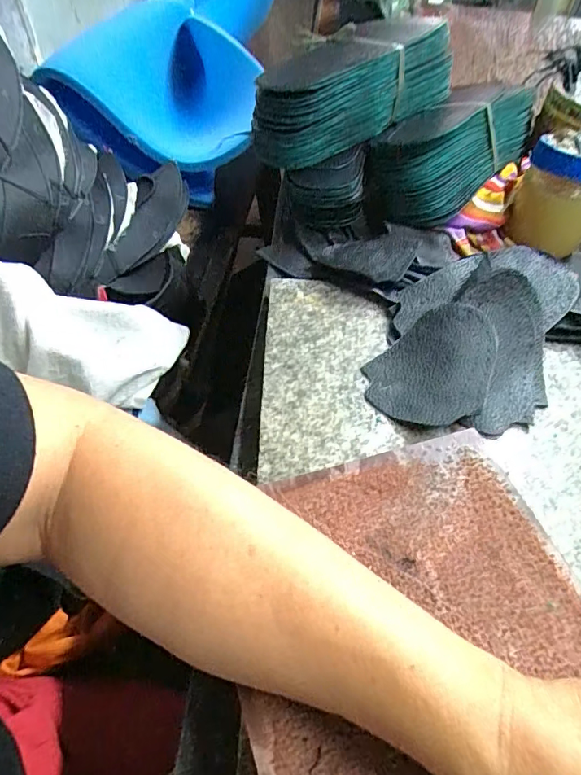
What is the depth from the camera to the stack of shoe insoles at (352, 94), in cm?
51.1
